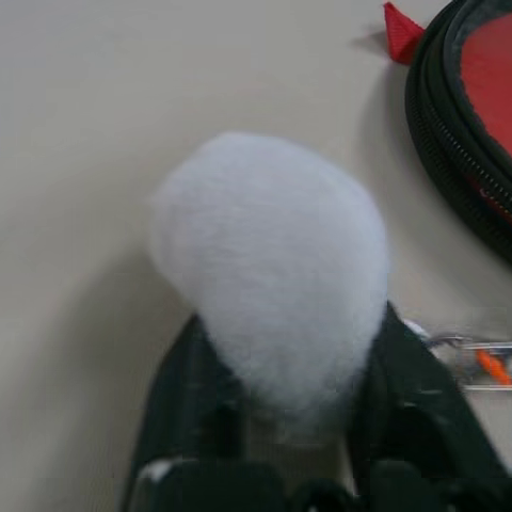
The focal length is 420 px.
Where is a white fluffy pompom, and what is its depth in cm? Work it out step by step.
Location: (268, 237)
Edge pixels: (209, 332), (378, 214)
Apparent span = √((378 − 209)² + (332 − 214)²) = 206 px
Physical span ≈ 3.6 cm
Distance = focal length × physical span / apparent span = 420 × 3.6 / 206 = 7.3 cm
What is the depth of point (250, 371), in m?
0.064
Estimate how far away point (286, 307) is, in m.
0.065
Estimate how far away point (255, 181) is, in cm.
7.3
